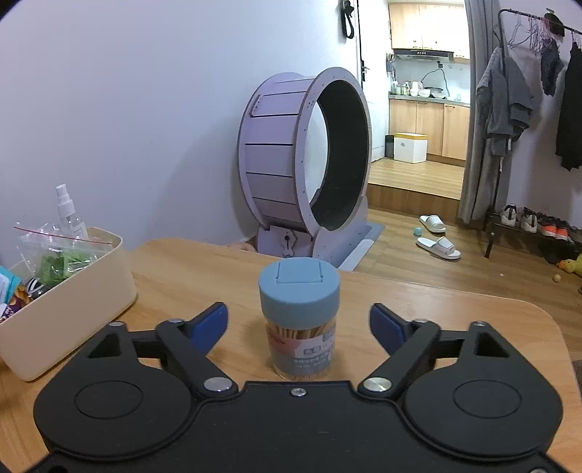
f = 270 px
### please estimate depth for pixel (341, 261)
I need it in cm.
It's roughly 129.9cm from the lens.

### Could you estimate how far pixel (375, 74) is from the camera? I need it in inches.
It's 91.6in away.

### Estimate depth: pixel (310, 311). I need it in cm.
Somewhere near 14.7cm.

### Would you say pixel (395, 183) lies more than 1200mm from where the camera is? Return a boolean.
true

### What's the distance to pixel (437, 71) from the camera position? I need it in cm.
Looks like 267.6cm.

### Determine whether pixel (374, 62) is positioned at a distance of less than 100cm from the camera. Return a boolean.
false

